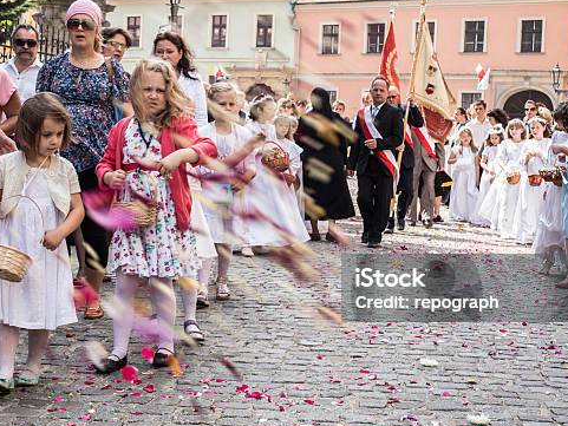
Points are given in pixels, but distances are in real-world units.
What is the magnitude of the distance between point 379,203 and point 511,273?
285cm

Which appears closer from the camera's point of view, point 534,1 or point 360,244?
point 360,244

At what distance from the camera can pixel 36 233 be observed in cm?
538

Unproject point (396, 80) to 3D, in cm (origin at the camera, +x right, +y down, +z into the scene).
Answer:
(180, -213, 1683)

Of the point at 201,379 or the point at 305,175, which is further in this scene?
the point at 305,175

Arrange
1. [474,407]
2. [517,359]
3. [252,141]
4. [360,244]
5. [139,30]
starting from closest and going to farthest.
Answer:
[474,407] < [517,359] < [252,141] < [360,244] < [139,30]

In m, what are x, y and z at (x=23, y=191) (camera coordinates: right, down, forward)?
(-1.35, -0.11, 5.40)

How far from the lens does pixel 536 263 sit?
485 inches

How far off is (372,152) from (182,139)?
8.13m

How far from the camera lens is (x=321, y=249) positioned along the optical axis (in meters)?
13.4

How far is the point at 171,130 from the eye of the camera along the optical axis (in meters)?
6.09

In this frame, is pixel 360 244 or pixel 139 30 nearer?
pixel 360 244

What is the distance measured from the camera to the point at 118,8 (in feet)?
155

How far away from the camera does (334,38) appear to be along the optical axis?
51.2 metres

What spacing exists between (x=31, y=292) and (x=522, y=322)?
4.17 m

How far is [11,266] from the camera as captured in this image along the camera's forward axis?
16.0ft

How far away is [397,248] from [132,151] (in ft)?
25.5

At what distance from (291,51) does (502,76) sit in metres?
10.7

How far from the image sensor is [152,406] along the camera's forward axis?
5.07 m

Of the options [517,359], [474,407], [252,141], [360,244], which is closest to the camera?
[474,407]

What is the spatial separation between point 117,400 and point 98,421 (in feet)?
1.30

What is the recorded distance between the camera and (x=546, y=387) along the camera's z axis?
5801mm

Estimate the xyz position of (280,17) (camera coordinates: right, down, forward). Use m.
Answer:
(-0.17, -9.50, 50.67)
